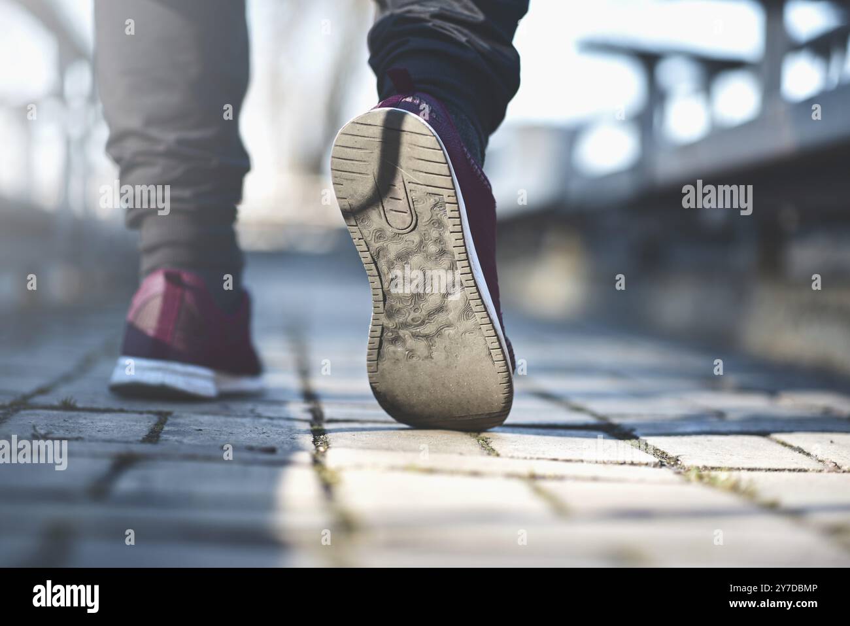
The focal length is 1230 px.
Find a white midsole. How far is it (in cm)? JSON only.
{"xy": [181, 377], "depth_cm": 106.1}
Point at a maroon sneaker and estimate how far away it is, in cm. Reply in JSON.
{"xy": [425, 266], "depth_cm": 91.5}
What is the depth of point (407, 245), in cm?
91.5
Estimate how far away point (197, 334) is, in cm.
107.9
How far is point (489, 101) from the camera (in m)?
0.997
